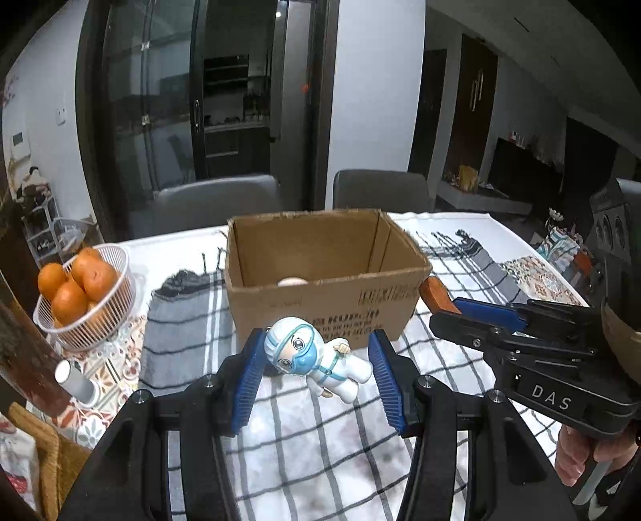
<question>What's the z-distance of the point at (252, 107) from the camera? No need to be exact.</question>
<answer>2.77 metres.</answer>
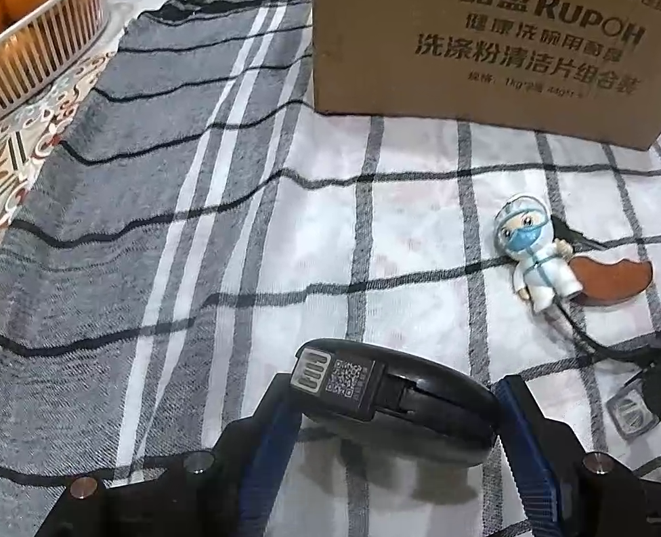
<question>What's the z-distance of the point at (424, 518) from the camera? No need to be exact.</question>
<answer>0.13 metres.</answer>
